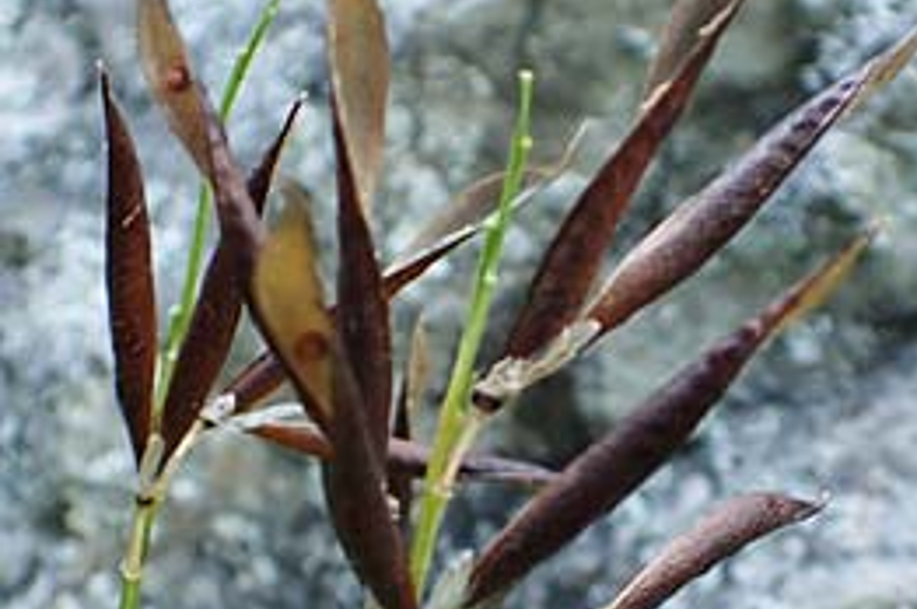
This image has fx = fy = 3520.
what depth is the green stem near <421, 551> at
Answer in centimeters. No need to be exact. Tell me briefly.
Estimated at 24 cm.
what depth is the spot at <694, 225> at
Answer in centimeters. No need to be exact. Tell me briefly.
Estimated at 24 cm.
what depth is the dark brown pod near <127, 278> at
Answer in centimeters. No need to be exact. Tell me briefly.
Estimated at 26 cm.
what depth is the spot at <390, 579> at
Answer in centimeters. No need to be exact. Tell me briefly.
Estimated at 24 cm.
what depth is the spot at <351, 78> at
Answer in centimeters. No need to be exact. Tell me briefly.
Estimated at 24 cm.
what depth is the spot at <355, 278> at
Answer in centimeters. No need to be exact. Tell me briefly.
Estimated at 23 cm.
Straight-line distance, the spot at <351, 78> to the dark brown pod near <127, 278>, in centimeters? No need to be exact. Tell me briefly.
Looks like 3 cm.
